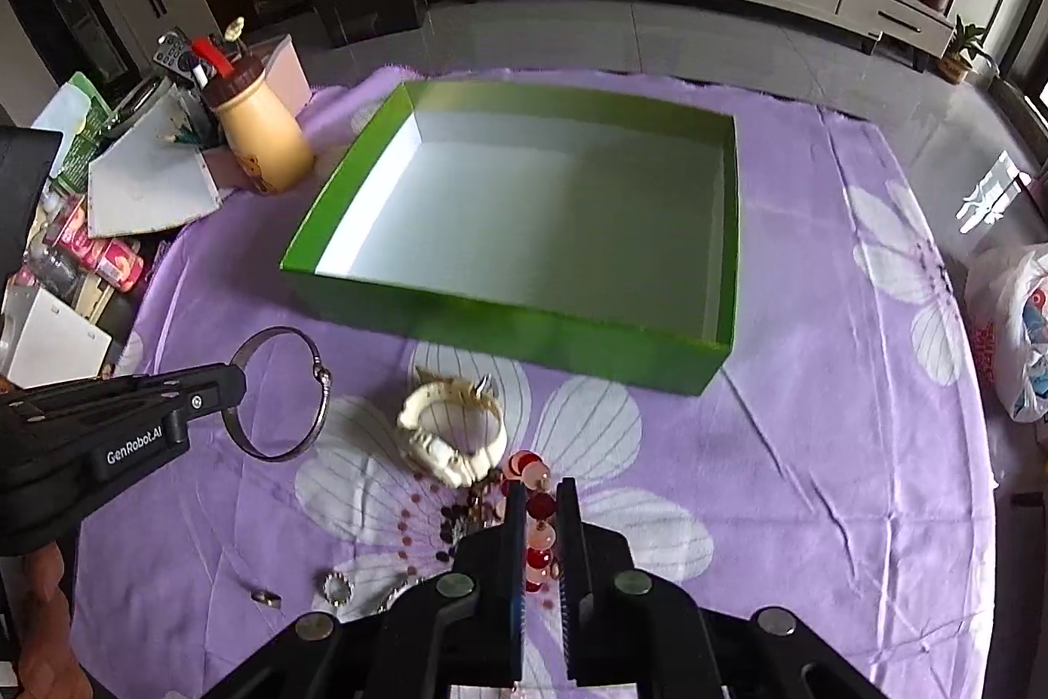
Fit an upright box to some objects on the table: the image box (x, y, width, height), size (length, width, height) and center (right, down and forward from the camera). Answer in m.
- white wristwatch: [397, 369, 111, 119]; [0.075, 0.056, 0.041]; [-0.041, 0.042, 0.265] m
- green box: [281, 80, 458, 315]; [0.286, 0.217, 0.072]; [0.000, -0.101, 0.311] m

